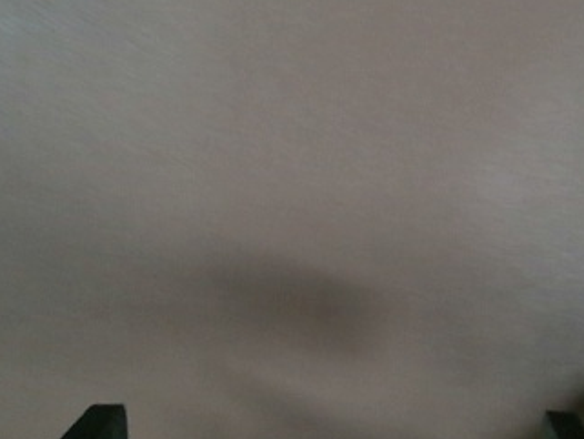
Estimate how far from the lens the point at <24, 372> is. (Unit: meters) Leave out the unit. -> 0.215
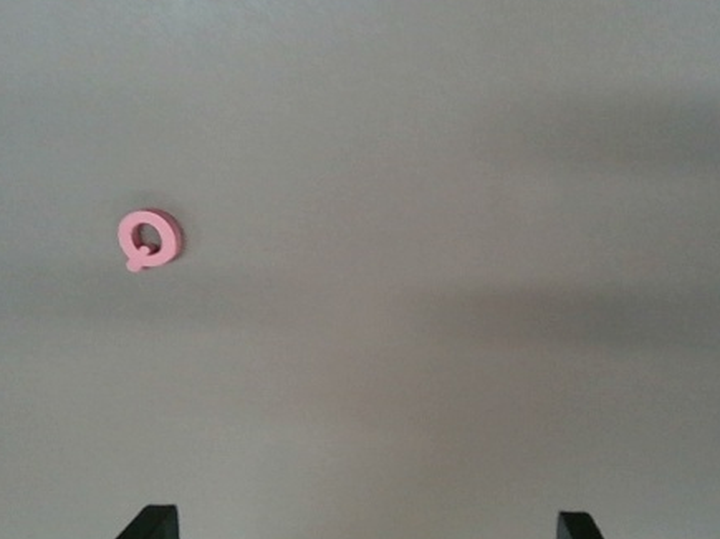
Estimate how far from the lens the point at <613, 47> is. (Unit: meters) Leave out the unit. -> 0.298
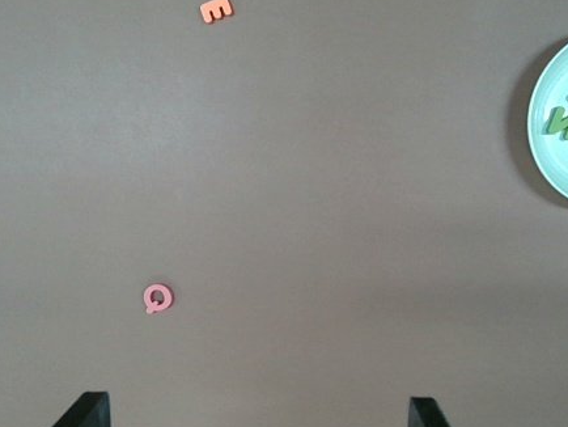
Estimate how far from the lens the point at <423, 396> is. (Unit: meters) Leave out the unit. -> 0.606
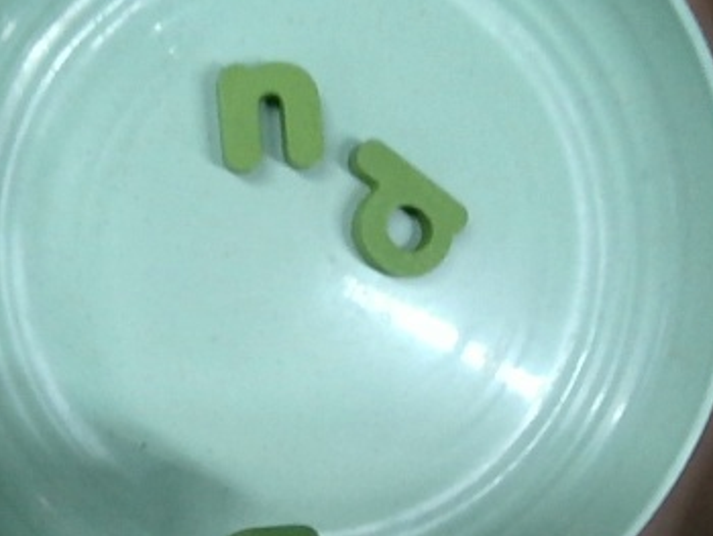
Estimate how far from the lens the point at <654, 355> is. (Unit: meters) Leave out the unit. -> 0.205
